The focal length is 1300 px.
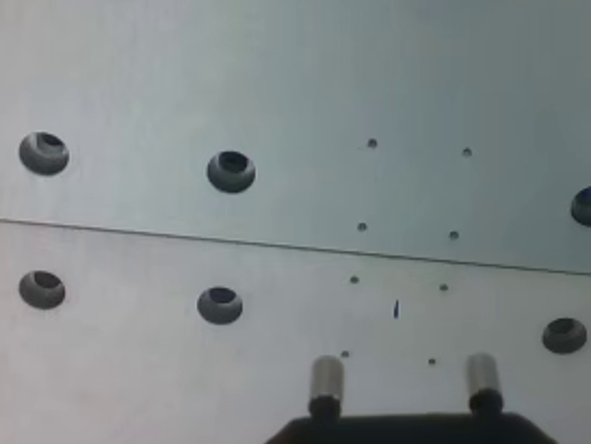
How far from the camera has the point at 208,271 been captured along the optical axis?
0.522 metres

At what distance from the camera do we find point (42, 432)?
564mm

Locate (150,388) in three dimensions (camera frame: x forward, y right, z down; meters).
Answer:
(0.551, -0.060, 0.069)

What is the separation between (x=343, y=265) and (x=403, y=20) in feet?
0.345

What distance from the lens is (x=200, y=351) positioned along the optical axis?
54.1 cm

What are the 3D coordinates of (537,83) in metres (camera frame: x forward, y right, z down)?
(0.474, 0.089, -0.052)

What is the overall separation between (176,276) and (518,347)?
0.466 feet

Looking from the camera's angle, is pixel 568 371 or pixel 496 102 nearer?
pixel 496 102

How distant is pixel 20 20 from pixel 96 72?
0.032 meters

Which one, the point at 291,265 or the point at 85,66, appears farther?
the point at 291,265

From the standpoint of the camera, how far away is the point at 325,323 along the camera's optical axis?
1.739 ft

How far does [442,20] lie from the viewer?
1.526 feet

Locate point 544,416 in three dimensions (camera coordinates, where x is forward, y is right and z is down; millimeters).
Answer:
(544, 104, 82)

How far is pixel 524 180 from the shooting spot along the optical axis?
1.620ft

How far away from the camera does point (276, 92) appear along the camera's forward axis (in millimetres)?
483

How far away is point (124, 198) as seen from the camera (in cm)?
50.8

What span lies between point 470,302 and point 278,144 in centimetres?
10.3

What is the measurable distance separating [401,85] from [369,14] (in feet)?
0.099

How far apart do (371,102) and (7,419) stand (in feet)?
0.695

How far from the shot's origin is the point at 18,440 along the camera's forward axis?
1.862 ft

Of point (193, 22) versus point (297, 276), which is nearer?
point (193, 22)
